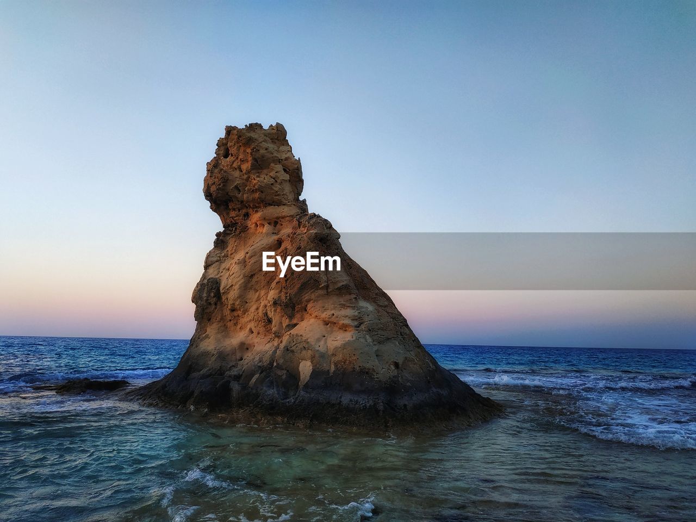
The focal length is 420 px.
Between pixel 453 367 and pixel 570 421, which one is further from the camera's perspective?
pixel 453 367

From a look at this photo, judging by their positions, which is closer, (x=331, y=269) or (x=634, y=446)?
(x=634, y=446)

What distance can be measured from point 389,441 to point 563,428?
539 cm

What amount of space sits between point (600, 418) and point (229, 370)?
38.2 ft

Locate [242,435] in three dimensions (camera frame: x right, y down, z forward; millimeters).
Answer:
(-2435, 4046, 9664)

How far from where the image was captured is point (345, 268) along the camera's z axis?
13219 millimetres

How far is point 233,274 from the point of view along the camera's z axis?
49.0ft

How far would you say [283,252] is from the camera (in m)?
13.6

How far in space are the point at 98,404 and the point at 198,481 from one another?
9.45 m

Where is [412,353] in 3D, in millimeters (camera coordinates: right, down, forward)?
(1816, 2612, 11766)

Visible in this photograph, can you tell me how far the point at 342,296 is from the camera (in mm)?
12398

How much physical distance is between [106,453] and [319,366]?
510cm

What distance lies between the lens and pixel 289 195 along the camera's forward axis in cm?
1527

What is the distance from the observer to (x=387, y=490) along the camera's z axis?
637cm

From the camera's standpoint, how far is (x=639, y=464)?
8.15 metres

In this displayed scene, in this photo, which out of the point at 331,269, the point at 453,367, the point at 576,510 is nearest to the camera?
the point at 576,510

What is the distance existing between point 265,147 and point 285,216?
2718mm

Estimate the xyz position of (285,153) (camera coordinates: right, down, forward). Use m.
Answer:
(-2.32, -4.02, 15.57)

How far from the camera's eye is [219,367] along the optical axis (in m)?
13.5

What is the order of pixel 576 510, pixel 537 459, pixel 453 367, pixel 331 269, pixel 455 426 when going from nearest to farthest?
pixel 576 510, pixel 537 459, pixel 455 426, pixel 331 269, pixel 453 367

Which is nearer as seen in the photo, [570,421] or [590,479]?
[590,479]

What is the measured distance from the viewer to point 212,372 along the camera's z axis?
44.2ft

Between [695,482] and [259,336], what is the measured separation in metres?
11.0
